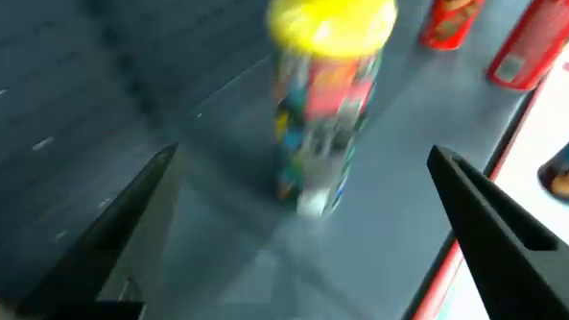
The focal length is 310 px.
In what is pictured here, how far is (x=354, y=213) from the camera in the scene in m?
0.333

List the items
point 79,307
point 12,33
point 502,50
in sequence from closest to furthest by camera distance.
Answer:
1. point 79,307
2. point 12,33
3. point 502,50

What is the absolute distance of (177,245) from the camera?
1.031 ft

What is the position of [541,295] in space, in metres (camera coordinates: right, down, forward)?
(0.058, 0.030, 0.071)

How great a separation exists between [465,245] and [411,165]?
0.283 metres

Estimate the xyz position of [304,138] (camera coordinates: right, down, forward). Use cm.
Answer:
(1.5, -1.5, 23.6)

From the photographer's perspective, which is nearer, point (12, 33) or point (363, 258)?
point (12, 33)

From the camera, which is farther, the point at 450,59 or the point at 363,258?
the point at 450,59

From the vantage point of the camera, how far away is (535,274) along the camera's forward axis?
7.2 centimetres

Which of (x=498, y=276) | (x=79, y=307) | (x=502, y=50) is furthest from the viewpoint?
(x=502, y=50)

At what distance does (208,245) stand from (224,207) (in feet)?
0.146

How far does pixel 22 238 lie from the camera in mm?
278

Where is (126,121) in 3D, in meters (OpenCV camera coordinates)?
(-0.150, -0.036, 0.303)

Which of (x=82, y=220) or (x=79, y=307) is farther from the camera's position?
(x=82, y=220)

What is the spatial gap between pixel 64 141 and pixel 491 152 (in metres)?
0.446

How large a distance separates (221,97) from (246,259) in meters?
0.196

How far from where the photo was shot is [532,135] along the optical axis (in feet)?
1.324

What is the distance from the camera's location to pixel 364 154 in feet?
1.254

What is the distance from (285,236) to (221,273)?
0.071 metres

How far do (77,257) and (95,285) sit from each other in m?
0.011

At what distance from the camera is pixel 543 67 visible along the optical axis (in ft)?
1.376

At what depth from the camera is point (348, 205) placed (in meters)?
0.339

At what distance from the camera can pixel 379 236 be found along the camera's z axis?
0.316 m
